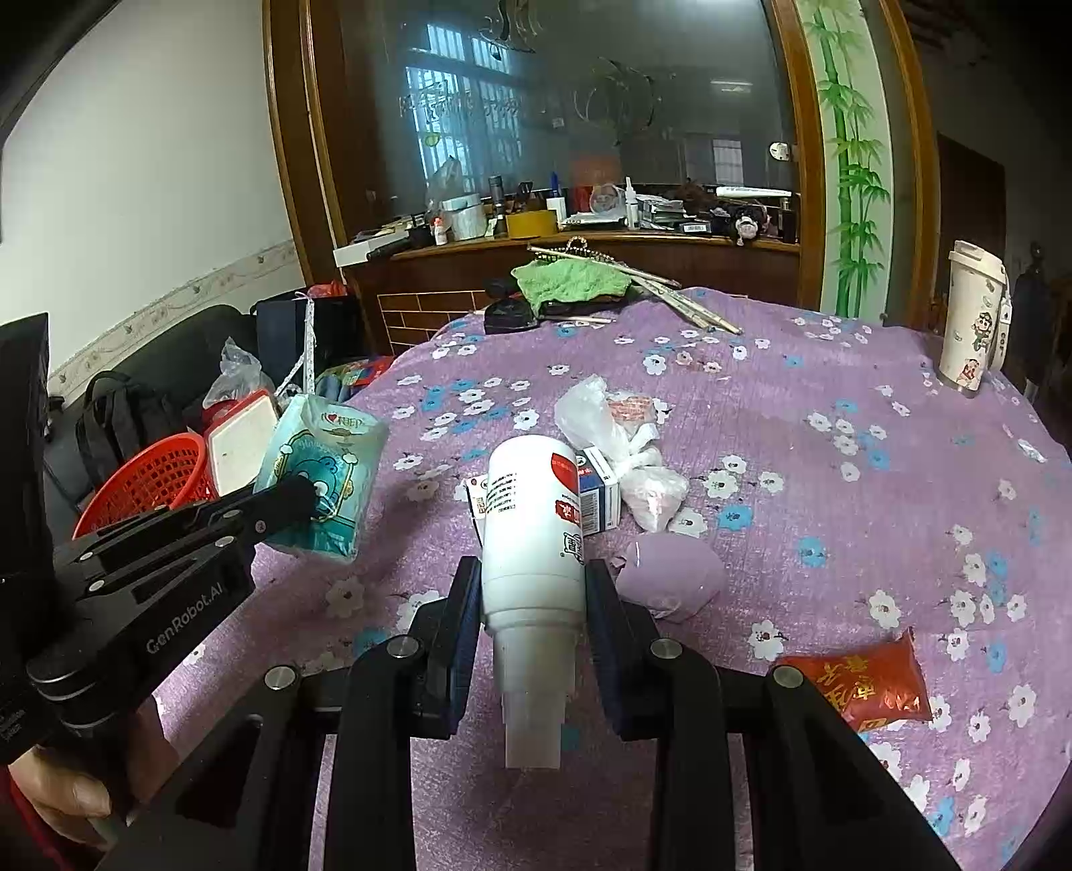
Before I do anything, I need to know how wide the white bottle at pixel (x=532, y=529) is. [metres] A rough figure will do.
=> 0.03 metres.
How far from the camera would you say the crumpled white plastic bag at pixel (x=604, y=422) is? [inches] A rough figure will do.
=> 9 inches.
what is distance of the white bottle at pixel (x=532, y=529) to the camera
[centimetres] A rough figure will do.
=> 11 centimetres.
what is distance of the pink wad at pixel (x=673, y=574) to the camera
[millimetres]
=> 166 millimetres.
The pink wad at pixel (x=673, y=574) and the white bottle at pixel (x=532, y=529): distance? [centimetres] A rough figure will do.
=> 9 centimetres.
